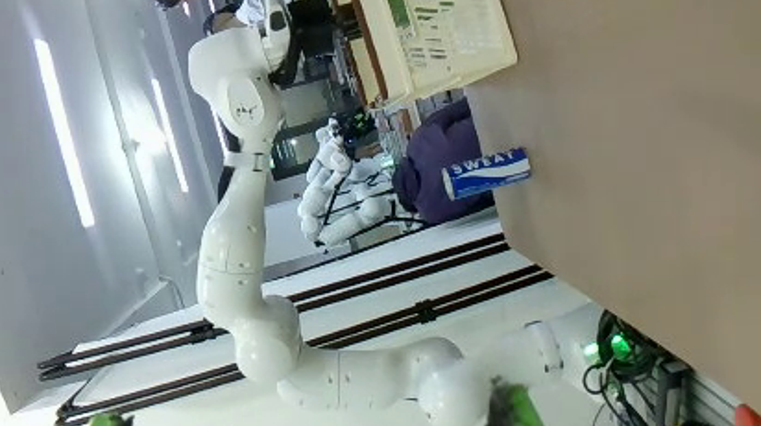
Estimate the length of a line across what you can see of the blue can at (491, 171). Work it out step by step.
True size ≈ 13.5 cm
Edge pixels: (446, 185), (527, 160)
Apparent size = √((527 − 446)² + (185 − 160)²) = 85 px
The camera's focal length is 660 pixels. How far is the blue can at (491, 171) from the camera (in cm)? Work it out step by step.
Distance = focal length × true size / apparent size = 660 × 13.5 / 85 = 104.8 cm
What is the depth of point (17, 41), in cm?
315.3
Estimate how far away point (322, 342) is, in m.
1.86
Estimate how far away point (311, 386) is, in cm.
110.6
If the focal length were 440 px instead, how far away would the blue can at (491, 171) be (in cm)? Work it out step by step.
Distance = focal length × true size / apparent size = 440 × 13.5 / 85 = 69.9 cm
